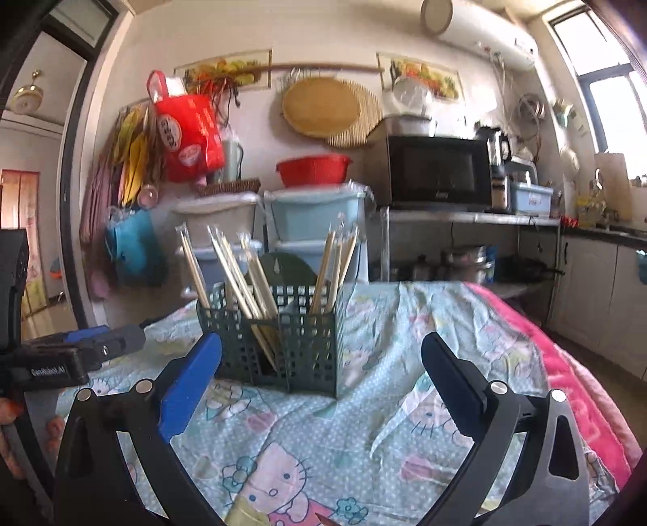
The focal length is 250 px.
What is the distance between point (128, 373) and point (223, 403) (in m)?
0.184

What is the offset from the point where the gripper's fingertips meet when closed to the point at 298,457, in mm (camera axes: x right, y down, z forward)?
(-22, 136, 46)

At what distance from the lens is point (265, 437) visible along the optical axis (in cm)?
19.8

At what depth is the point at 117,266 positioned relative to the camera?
878 millimetres

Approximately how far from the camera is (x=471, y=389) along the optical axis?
0.207ft

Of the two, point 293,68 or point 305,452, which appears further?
point 293,68

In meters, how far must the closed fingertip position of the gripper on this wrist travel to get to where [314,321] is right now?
0.126

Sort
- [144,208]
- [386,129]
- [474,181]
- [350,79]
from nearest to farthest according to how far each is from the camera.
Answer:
[474,181] → [386,129] → [144,208] → [350,79]

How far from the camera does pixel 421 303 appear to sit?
524 millimetres

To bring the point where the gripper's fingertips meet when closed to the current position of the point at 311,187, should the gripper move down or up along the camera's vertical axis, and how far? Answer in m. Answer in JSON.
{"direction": "up", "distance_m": 0.297}

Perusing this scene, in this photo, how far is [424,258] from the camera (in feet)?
3.710

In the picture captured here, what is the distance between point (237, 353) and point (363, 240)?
2.185ft

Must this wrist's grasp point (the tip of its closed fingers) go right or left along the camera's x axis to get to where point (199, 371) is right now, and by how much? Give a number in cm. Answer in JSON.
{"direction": "left", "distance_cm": 5.0}

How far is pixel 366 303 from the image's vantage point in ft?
1.840

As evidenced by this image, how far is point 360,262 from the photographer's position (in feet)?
2.939

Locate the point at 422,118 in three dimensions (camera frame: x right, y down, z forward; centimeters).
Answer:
(38.5, -56.2, 76.7)

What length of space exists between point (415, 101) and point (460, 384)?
1.414 metres

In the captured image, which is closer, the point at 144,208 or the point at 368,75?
the point at 144,208

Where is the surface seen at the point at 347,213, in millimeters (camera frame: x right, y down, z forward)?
(90, -177, 829)

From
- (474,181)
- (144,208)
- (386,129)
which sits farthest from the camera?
(144,208)

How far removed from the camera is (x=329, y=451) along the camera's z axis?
7.12 inches

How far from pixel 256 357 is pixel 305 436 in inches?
4.56

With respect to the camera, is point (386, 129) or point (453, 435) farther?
point (386, 129)

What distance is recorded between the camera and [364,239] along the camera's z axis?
0.870 m

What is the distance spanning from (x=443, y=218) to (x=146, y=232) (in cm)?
128.9

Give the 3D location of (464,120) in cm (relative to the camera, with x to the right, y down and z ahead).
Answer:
(87.8, -89.5, 114.5)

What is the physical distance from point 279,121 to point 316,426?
122.7 centimetres
